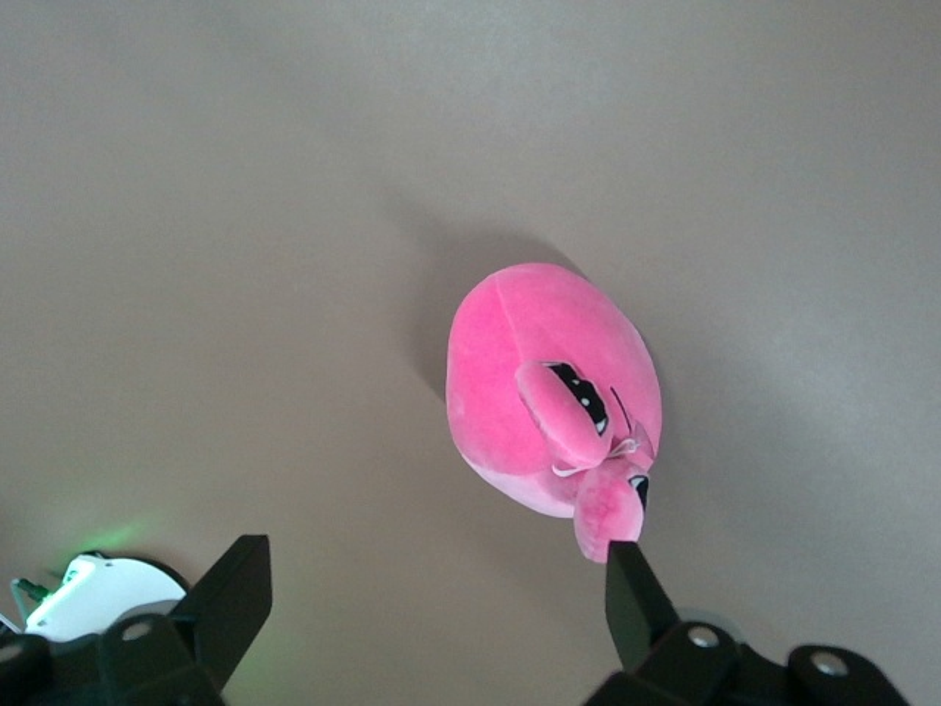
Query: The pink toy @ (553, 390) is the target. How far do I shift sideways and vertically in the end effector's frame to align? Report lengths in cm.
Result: The alignment correction needed for the pink toy @ (553, 390) in gripper coordinates is 4.9 cm to the right and 3.7 cm up.
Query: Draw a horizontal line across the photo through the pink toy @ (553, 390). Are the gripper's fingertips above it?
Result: No.
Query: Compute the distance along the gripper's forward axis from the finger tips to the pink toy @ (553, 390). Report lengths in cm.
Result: 12.0 cm.
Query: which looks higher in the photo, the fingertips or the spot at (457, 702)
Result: The fingertips are higher in the photo.
